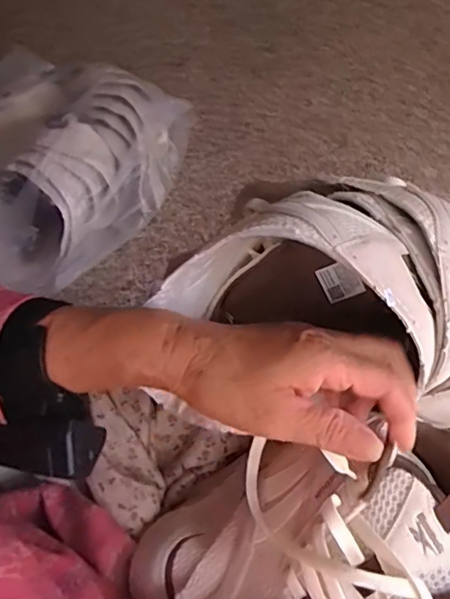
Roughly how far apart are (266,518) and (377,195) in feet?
0.691

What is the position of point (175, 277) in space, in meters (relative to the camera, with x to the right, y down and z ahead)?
(-0.026, -0.014, 0.326)

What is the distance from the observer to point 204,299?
14.17 inches

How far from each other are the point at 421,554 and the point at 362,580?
0.122 feet

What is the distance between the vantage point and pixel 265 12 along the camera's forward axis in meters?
1.095

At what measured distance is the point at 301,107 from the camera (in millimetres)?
1032

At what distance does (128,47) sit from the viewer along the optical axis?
1129 millimetres

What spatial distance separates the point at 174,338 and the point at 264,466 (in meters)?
0.129

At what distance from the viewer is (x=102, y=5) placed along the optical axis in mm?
1377

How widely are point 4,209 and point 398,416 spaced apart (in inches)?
28.09

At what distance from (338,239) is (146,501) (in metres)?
0.236

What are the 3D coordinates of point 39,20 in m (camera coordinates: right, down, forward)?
(-0.450, -0.704, 1.418)

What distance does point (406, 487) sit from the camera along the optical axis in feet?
1.013

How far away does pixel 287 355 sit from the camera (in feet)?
0.945

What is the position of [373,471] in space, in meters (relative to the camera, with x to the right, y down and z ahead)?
(0.087, 0.098, 0.310)

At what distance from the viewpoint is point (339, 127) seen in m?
1.022

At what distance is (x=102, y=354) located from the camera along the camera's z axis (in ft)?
0.995

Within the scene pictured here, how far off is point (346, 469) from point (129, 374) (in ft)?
0.429
